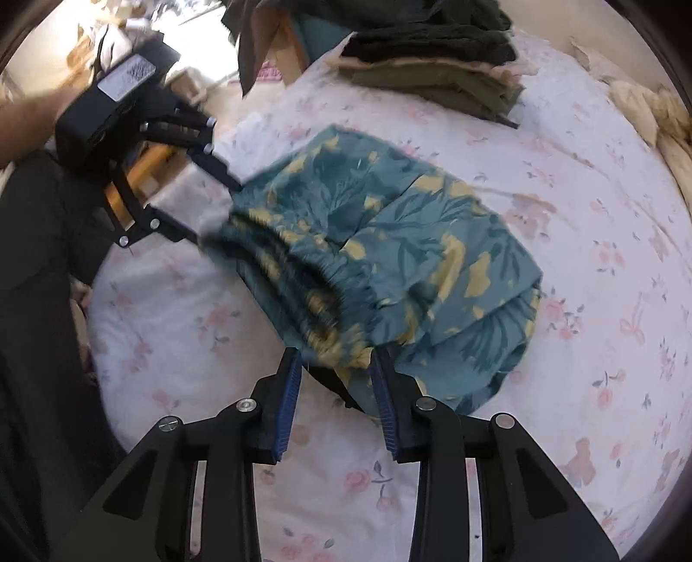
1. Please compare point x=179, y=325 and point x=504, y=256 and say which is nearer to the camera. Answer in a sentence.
The nearer one is point x=504, y=256.
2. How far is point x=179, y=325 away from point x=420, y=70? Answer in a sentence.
The distance is about 42 cm.
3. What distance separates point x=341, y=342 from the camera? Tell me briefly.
Somewhere near 13 cm.
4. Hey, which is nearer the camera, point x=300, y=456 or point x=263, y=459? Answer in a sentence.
The closer one is point x=263, y=459.
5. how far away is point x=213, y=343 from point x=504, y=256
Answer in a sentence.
It comes to 24 cm.
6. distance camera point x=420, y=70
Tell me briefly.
Looks like 25 cm.
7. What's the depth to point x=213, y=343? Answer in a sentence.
It's roughly 21 cm from the lens.
